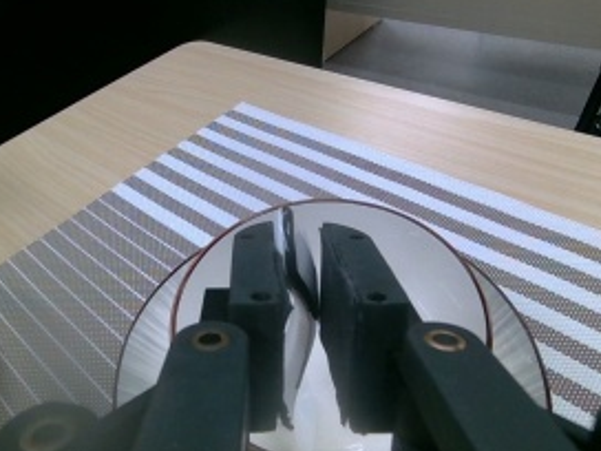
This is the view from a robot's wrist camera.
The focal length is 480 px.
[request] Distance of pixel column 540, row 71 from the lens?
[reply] Roughly 172.2 cm from the viewpoint.
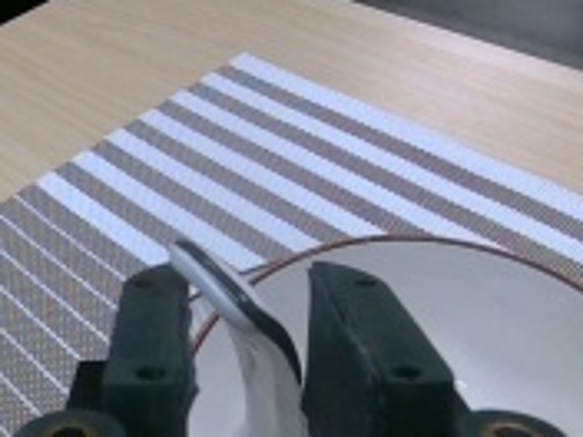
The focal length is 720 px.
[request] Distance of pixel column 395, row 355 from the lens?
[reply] Roughly 8.1 cm from the viewpoint.
